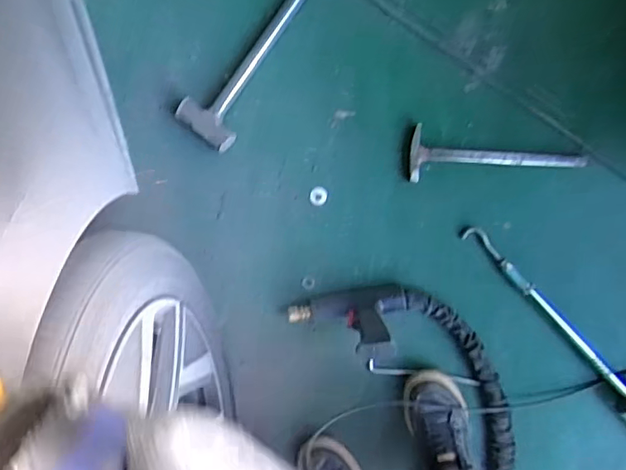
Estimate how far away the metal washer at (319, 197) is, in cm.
98.0
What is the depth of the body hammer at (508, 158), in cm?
92.7
